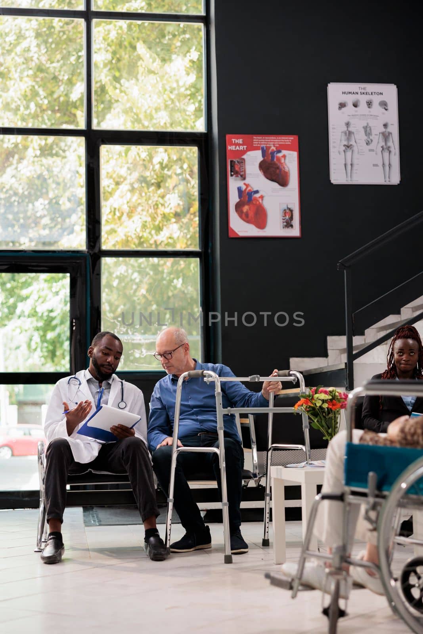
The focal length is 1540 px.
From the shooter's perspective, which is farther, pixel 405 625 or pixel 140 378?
pixel 140 378

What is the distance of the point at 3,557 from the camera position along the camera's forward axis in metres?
7.20

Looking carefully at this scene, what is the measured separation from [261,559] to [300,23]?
6.24 meters

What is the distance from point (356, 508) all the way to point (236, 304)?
7.29 metres

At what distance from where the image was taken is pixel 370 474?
13.1ft

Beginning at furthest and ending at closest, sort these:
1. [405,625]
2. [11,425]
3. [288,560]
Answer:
[11,425] > [288,560] > [405,625]

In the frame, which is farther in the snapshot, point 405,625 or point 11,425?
point 11,425

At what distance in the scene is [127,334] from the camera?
11.8 metres

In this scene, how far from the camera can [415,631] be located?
12.7 feet

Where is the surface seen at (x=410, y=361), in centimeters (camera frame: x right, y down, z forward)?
(98, 22, 757)

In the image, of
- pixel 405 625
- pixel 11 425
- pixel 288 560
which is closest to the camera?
pixel 405 625

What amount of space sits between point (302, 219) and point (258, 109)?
91 cm

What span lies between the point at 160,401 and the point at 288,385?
3616 millimetres

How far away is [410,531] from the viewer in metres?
8.34

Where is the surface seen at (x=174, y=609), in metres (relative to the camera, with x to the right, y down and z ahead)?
(-0.12, 0.96, 5.04)

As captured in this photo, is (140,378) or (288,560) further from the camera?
(140,378)

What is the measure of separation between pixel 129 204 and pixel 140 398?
4016 mm

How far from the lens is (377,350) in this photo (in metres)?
11.0

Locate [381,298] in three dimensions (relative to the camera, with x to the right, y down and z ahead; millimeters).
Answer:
(1255, -139, 11328)

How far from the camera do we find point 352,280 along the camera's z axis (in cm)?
1174

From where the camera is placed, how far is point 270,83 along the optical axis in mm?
11898

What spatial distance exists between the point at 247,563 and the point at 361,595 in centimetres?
125

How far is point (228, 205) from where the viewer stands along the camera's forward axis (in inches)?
458
